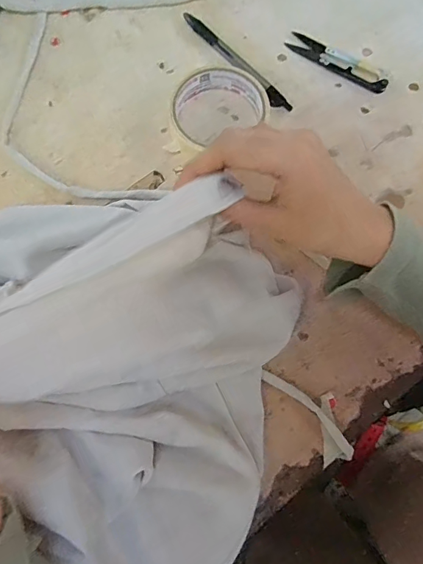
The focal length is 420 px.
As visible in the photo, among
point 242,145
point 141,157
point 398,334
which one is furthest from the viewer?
point 141,157

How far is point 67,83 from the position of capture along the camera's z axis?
398 millimetres

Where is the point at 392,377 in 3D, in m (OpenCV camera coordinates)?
(0.146, 0.077, 0.337)

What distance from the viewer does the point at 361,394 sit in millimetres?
335

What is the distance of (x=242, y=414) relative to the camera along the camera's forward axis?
0.325 metres

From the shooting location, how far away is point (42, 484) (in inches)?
10.76

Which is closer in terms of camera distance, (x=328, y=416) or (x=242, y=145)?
(x=242, y=145)

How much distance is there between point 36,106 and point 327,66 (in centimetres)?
27.5

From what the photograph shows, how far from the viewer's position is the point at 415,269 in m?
0.270

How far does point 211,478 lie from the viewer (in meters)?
0.305

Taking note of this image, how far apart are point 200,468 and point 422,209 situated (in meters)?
0.285

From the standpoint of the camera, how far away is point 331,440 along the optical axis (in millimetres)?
324

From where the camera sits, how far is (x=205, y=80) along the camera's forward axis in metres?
0.381

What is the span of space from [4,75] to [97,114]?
0.317 feet

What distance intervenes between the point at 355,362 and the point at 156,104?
0.292 metres

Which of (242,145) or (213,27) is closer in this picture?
(242,145)

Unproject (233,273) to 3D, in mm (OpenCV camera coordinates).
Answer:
(17, -7, 331)

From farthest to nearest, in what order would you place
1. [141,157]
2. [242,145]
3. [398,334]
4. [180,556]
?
[141,157] → [398,334] → [180,556] → [242,145]

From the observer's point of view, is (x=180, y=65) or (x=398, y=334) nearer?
(x=398, y=334)

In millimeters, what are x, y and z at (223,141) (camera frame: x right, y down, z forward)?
(7, -81, 243)

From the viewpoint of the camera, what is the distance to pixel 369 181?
373 mm
